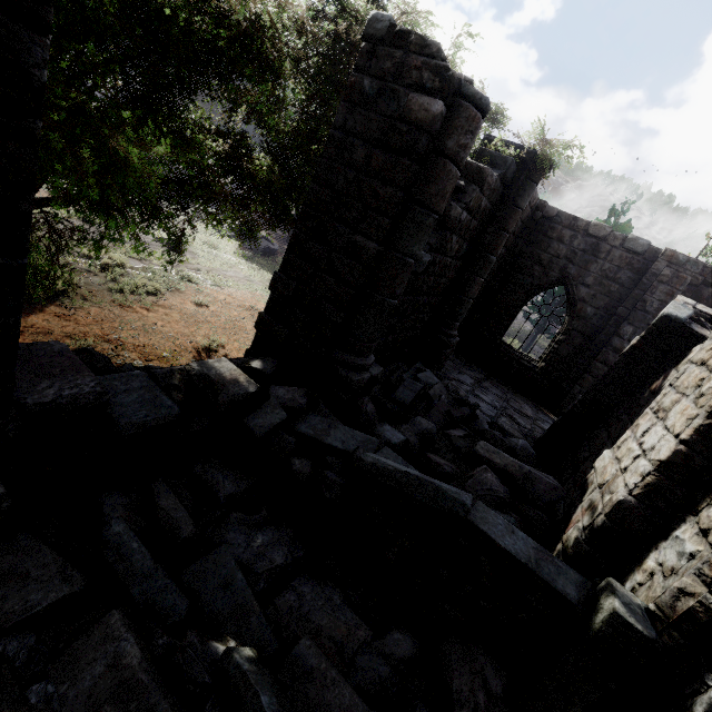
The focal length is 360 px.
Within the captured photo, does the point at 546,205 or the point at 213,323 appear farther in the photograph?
the point at 546,205

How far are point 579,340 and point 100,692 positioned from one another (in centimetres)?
1398

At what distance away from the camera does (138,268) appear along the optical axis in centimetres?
1037

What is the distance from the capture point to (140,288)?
29.8ft

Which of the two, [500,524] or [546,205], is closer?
[500,524]

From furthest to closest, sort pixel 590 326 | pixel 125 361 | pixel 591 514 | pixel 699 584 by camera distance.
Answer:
pixel 590 326 → pixel 125 361 → pixel 591 514 → pixel 699 584

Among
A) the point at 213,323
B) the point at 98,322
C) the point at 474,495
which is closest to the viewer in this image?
the point at 474,495

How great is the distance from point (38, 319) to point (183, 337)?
97.9 inches

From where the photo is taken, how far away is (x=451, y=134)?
4234 mm

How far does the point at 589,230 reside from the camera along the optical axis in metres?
11.8

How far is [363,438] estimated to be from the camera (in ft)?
14.5

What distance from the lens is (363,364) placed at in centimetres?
530

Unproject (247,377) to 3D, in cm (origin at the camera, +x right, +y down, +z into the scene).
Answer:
(-145, 29, 475)

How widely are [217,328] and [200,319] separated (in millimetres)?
474

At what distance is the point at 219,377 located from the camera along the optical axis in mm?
4469

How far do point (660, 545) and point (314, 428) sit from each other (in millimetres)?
3567

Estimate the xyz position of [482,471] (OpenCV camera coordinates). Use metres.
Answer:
(1.69, 1.54, 4.76)

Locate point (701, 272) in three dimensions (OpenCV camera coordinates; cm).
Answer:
(1006, -245, 1037)

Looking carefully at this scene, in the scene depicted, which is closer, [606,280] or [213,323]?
[213,323]

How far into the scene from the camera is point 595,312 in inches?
471

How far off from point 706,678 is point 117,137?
5.69 m

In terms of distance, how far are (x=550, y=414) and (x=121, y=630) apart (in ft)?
41.8

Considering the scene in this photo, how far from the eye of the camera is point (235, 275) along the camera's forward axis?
45.8 feet
